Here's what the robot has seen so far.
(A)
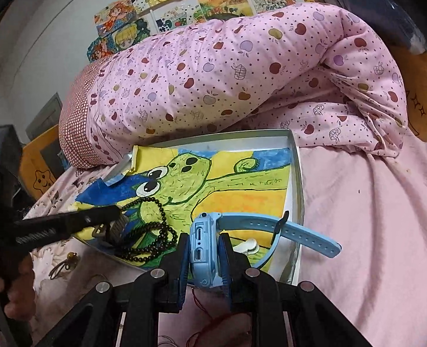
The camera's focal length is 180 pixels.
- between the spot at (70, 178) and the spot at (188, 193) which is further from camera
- The spot at (70, 178)
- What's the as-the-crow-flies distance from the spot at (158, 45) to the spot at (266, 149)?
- ~345 millimetres
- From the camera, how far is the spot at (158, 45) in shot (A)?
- ~336 millimetres
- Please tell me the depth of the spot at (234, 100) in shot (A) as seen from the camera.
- ~272 millimetres
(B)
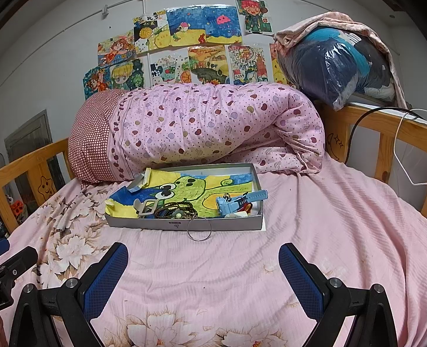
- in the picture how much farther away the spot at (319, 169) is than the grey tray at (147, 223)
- ~130 millimetres
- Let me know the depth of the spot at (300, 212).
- ~327 millimetres
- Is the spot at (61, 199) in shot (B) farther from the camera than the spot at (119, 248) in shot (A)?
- Yes
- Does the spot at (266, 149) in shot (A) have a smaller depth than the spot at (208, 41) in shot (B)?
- Yes
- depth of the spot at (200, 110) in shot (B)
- ~520 millimetres
